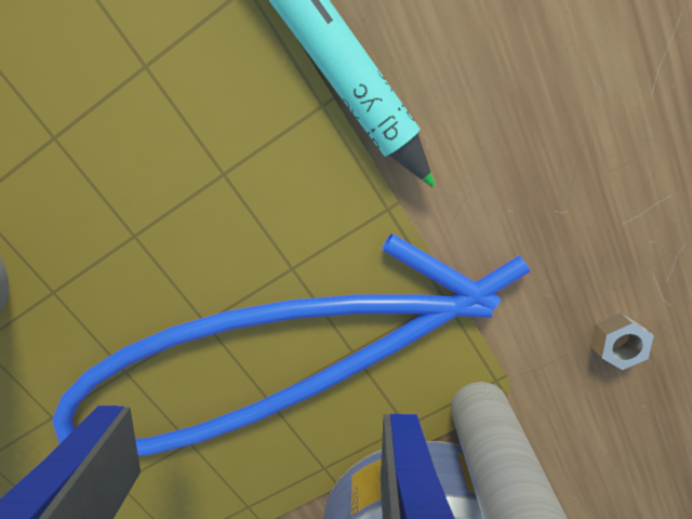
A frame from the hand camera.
Straight-line distance, the cylinder at pixel (501, 457) to the marker at pixel (357, 81): 11.8cm.
In this image, the depth of the cylinder at pixel (501, 457) is roughly 14.0cm.
When the nut at pixel (627, 350) and the marker at pixel (357, 81) are compared by distance to the camera, the closer is the marker.
Taking depth into account, point (677, 358) and the nut at pixel (627, 350) are 2.2cm apart.
From point (119, 182) to point (614, 388) it is 19.5cm.
A straight line from point (337, 239) to point (107, 228) would be 8.0cm long.
Between point (662, 122) and point (635, 87), the distance is 1.5cm.
